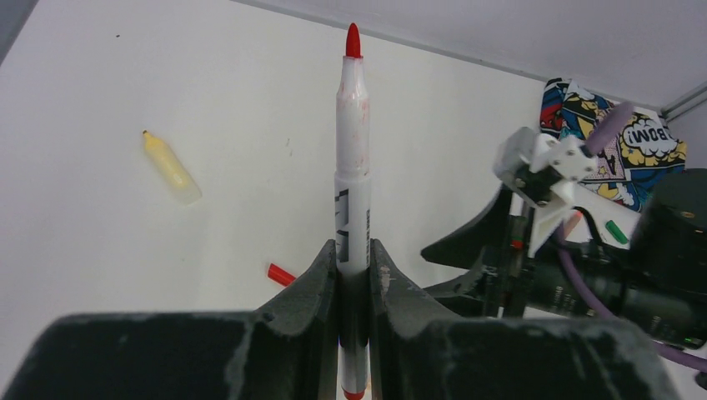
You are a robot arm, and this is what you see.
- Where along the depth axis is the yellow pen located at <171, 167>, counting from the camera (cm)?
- 40.2 cm
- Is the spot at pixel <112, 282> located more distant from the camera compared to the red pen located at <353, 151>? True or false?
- true
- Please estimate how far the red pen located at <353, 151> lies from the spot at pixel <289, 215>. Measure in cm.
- 35.5 cm
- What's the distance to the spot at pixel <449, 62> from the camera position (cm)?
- 64.0 cm
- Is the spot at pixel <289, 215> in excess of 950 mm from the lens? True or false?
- false
